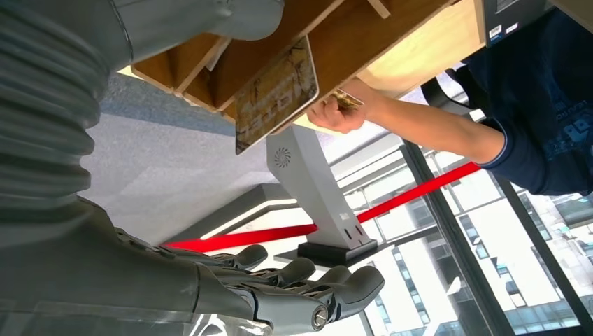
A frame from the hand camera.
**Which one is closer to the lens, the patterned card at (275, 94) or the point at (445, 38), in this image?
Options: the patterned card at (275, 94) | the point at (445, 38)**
the patterned card at (275, 94)

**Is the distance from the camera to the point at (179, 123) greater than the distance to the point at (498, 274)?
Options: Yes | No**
No

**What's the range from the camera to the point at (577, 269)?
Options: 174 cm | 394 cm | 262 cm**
262 cm

